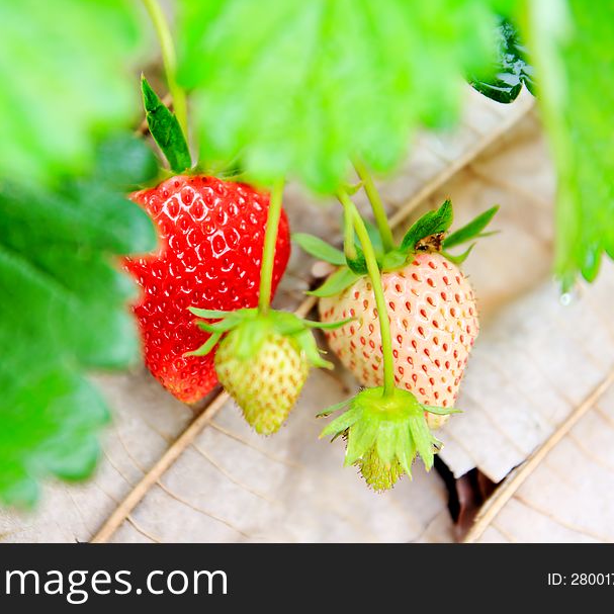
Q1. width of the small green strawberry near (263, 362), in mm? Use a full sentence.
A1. The small green strawberry near (263, 362) is roughly 20 mm across.

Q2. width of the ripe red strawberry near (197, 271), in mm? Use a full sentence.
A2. The ripe red strawberry near (197, 271) is roughly 27 mm across.

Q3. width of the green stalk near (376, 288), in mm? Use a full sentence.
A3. The green stalk near (376, 288) is roughly 2 mm across.

